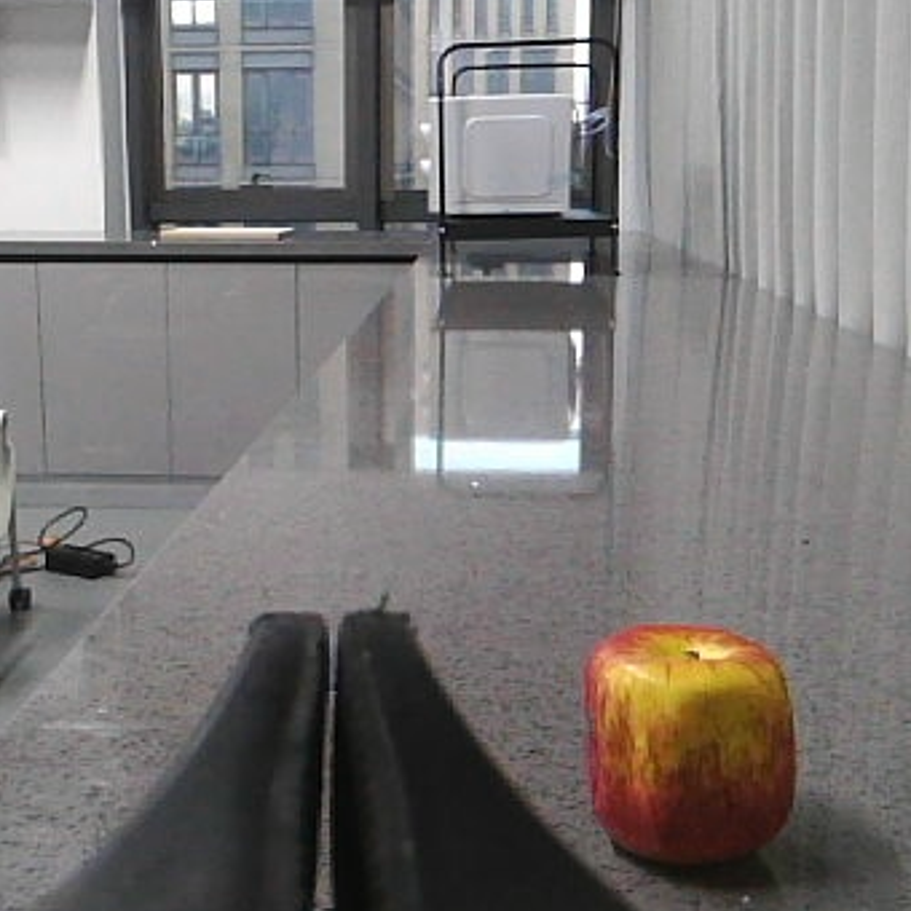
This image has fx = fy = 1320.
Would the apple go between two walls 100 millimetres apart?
Yes
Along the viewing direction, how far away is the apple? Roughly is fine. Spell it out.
Three hundred ninety-five millimetres
